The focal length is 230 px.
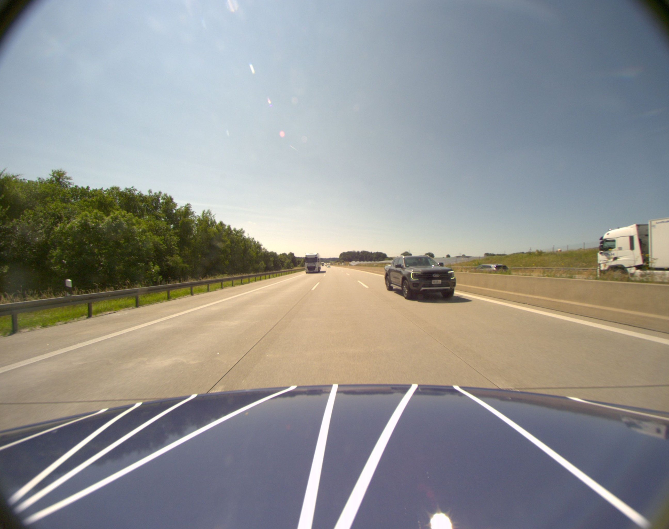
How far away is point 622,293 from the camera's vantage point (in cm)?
520

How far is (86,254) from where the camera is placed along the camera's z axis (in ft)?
50.1

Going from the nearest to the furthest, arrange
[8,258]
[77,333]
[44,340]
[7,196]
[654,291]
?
[654,291], [44,340], [77,333], [8,258], [7,196]

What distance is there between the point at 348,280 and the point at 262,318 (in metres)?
15.2

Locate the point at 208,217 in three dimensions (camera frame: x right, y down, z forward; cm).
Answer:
(-2512, -970, 4628)

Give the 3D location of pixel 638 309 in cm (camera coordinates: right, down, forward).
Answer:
(631, 88, 489)

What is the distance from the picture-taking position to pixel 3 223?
16.5 metres

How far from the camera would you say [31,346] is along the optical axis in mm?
5525

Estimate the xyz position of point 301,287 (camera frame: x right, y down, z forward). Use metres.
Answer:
(-2.55, 1.51, 17.46)

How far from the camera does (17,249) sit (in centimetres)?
1771

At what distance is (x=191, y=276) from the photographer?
36.2 m

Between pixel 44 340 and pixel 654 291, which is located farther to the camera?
pixel 44 340

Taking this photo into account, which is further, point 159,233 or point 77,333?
point 159,233

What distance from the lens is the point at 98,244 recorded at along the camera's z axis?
16.7 m

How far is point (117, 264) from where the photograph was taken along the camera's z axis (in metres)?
15.7

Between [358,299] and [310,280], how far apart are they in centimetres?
1462

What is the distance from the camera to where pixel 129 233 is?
16.7 meters

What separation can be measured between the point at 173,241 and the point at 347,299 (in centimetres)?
2842

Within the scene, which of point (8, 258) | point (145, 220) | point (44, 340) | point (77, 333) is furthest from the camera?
point (145, 220)

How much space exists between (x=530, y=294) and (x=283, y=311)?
8.33 m

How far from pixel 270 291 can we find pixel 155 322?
816 cm

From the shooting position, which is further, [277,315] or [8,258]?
[8,258]

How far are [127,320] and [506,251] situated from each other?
55.4m
